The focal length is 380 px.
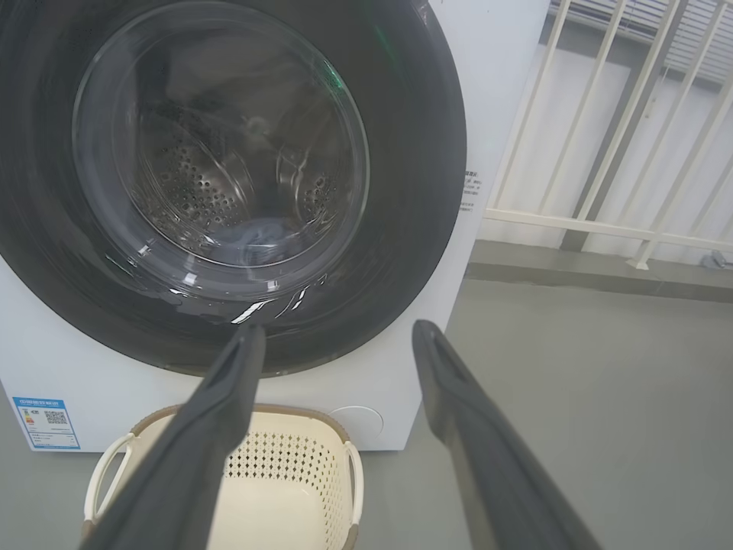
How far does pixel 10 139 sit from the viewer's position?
0.287m

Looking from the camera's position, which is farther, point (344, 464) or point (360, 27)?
point (344, 464)

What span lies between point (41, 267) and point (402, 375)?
441 millimetres

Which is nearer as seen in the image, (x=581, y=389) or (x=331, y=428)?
(x=331, y=428)

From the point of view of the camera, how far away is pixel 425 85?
12.78 inches

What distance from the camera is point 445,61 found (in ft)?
1.034

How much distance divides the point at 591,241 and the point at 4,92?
1811 millimetres

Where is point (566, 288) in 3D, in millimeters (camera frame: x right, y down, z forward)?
(739, 51, 1413)

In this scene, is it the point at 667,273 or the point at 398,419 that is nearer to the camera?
the point at 398,419

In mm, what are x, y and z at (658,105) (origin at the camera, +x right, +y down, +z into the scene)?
(1054, -614, 1339)

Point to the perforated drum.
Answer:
(195,182)

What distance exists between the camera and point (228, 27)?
310 mm

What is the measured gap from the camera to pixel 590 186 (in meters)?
1.411

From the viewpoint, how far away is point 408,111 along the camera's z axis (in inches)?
13.38

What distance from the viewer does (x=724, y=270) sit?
1.701 m

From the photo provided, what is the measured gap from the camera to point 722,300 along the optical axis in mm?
1531

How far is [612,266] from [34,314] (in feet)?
5.744

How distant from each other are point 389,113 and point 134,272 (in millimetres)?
317
